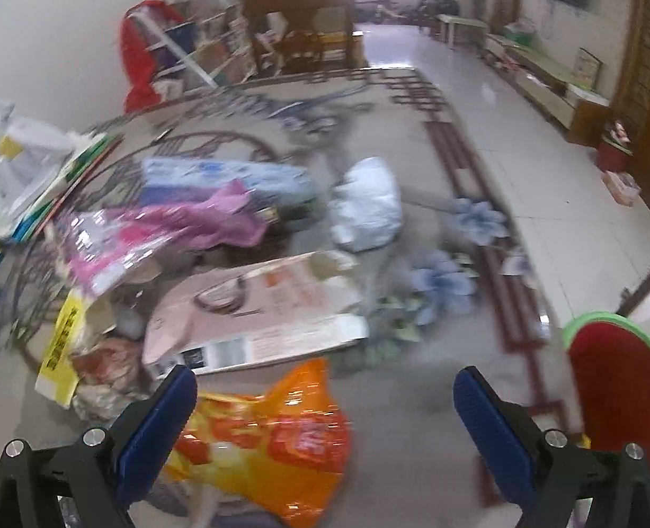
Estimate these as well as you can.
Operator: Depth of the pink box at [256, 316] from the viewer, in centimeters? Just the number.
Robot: 21.4
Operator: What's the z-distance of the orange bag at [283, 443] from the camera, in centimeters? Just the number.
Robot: 15.3
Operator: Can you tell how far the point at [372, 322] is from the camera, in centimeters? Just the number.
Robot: 23.9
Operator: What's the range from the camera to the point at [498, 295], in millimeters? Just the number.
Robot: 240
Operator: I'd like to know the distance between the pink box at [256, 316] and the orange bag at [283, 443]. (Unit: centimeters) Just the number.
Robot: 8.8
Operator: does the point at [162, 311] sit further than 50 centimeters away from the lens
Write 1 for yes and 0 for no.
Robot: 0
